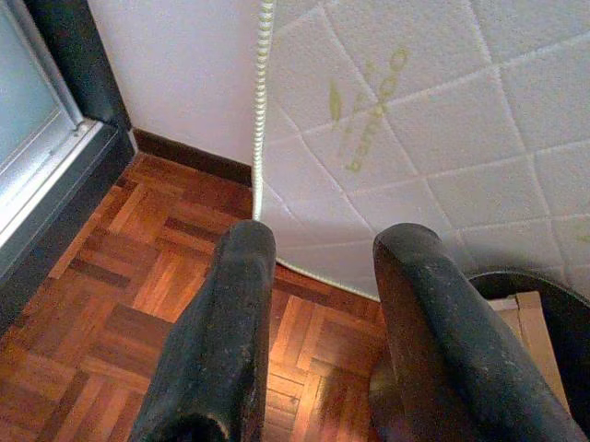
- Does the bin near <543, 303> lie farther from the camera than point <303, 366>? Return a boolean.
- False
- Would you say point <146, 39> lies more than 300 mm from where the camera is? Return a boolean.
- True
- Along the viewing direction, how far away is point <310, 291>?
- 740 mm
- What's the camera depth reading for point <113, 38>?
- 606 mm
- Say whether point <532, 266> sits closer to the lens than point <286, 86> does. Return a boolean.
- False
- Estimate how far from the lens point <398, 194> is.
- 456 mm
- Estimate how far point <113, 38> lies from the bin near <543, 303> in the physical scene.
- 762 mm
